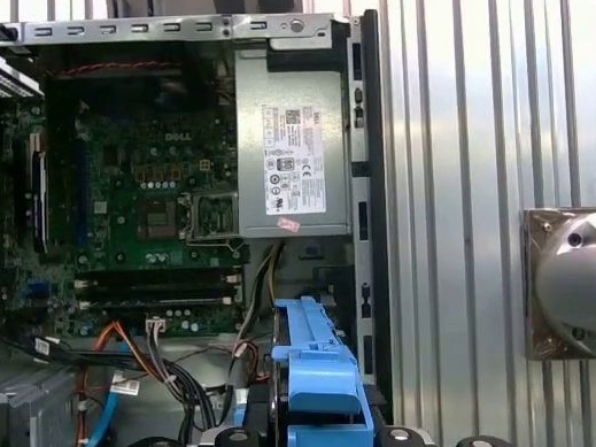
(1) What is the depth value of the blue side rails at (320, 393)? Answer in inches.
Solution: 4.7 inches
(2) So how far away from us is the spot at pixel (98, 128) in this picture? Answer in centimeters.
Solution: 45.9 centimeters
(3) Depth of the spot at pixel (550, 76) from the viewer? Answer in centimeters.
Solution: 50.4 centimeters
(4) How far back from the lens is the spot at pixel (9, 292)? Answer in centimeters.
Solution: 44.2 centimeters
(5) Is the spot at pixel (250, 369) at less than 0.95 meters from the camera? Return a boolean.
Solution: True
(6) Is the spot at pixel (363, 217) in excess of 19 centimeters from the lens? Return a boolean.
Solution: True
